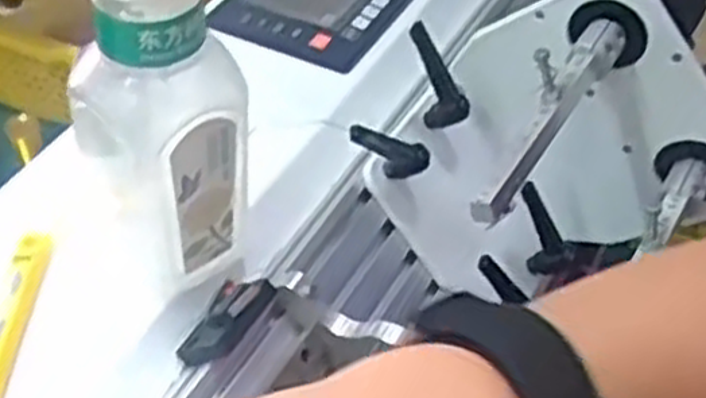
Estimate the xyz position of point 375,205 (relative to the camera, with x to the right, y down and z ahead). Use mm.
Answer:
(10, 3, 489)

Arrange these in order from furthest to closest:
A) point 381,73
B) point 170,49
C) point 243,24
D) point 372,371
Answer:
point 243,24
point 381,73
point 170,49
point 372,371

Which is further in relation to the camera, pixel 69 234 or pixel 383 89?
pixel 383 89

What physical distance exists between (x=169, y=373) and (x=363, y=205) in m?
0.14

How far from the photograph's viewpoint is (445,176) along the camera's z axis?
0.52 meters

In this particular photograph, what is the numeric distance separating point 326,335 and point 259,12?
0.701ft

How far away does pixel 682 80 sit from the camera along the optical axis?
0.48m

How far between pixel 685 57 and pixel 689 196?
0.07 m

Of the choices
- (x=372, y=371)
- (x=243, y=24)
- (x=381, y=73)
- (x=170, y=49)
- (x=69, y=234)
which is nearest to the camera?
(x=372, y=371)

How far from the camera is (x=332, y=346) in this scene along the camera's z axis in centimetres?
43.2

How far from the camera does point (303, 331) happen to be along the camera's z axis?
42.9 centimetres

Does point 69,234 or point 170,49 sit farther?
point 69,234

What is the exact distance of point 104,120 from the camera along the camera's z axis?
36.2 centimetres

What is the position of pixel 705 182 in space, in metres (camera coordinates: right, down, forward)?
(0.166, -0.007, 0.493)

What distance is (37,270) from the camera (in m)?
0.41

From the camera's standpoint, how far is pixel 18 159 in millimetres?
674

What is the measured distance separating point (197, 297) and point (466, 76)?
0.639 feet

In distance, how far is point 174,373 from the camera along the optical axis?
0.41 metres

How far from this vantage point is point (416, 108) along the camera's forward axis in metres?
0.52

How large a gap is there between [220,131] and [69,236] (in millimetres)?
96

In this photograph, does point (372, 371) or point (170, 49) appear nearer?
point (372, 371)

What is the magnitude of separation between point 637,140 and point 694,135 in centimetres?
2.7

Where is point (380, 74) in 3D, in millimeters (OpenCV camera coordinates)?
(13, -62, 503)
